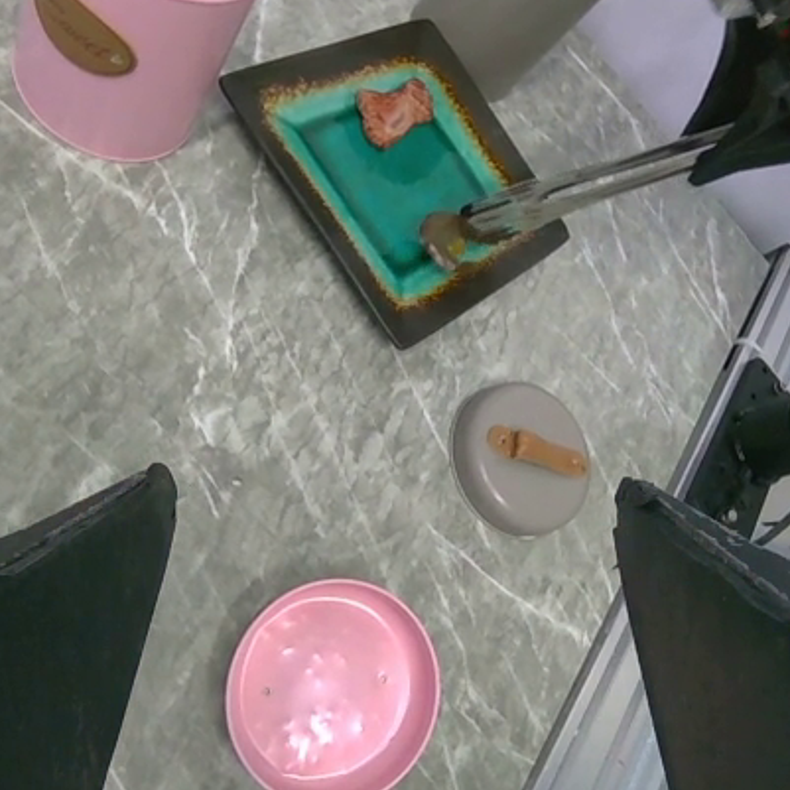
If the end effector travels 0.53 m straight along where it's pointed, does it stop short of the pink canister? Return a boolean.
False
Tell me whether the jaws would still fall short of the pink lid located at column 331, row 700 once pushed 0.032 m along their axis. Return a boolean.
True
What lateral correction lines the TCP up with the pink canister? Measure in m. A rough figure will do. Leave out the unit. Use signs: + is right.
-0.13
